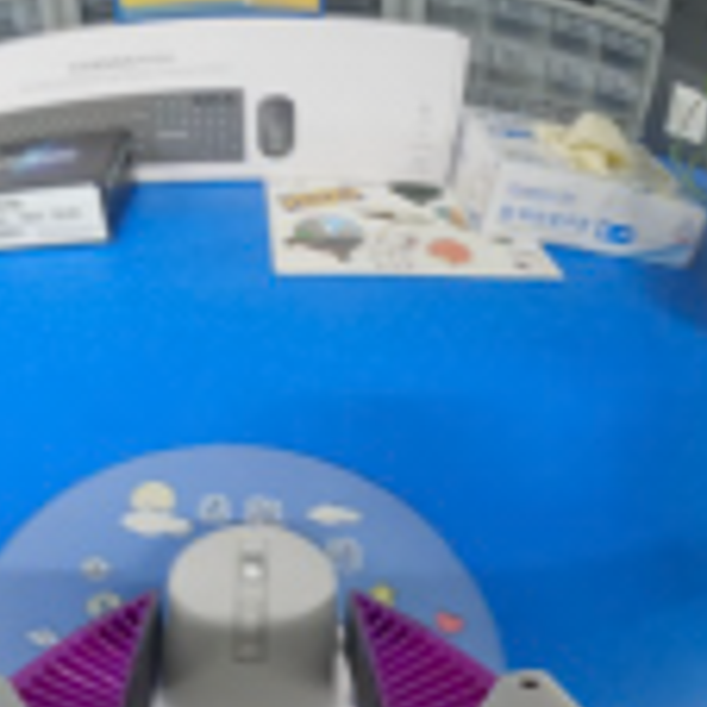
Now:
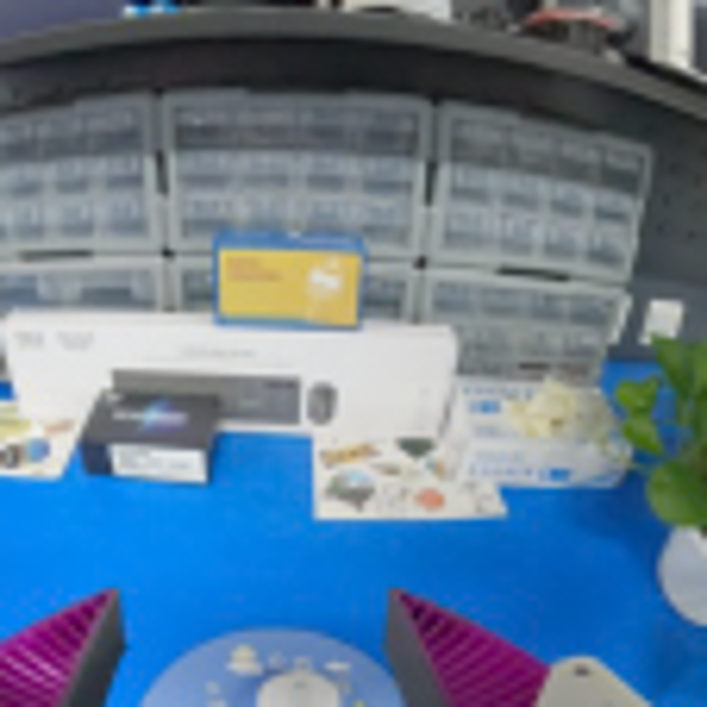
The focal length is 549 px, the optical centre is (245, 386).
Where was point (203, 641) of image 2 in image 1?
[86, 476]
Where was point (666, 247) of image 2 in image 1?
[686, 28]
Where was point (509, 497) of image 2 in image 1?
[558, 257]
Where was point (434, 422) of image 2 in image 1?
[440, 160]
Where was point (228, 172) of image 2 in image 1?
out of view
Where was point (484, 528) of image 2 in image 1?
[529, 297]
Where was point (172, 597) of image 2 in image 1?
[40, 405]
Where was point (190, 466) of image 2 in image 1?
[82, 212]
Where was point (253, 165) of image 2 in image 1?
out of view
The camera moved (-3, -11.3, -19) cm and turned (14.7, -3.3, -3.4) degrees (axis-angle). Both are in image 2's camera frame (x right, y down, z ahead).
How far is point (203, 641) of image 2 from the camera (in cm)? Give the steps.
In image 1: (86, 476)
Lens distortion: too large to triangulate
Depth ≈ 42.3 cm
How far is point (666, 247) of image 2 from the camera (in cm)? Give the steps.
In image 1: (686, 28)
Lens distortion: too large to triangulate
Depth ≈ 65.4 cm
